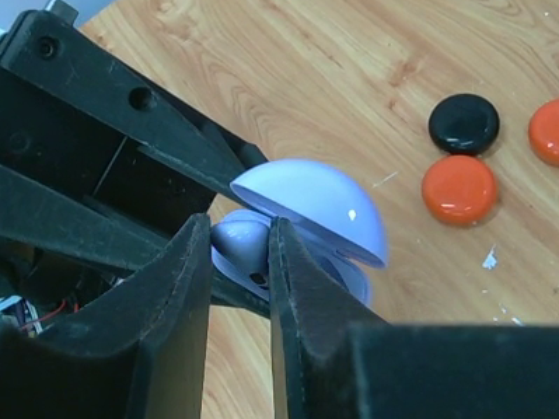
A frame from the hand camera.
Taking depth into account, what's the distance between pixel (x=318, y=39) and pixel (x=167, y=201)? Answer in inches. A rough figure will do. approx 13 in
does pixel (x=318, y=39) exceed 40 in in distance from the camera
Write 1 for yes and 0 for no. 0
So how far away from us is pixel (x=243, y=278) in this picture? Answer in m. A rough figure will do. 0.16 m, roughly.
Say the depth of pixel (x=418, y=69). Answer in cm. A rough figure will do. Estimated at 44 cm.
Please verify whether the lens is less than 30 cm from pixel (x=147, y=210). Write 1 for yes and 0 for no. 1
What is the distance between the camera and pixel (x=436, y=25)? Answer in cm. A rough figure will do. I'd say 45 cm.
